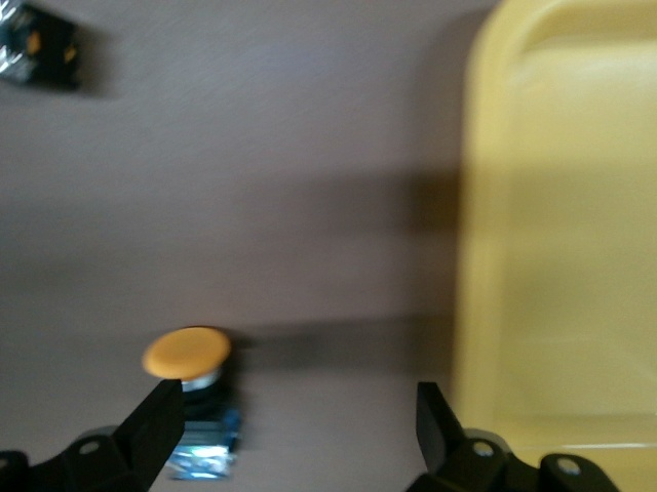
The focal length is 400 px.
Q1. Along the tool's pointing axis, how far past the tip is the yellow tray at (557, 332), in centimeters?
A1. 5.0 centimeters

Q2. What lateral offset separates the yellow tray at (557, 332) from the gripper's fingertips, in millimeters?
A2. 134 millimeters to the right

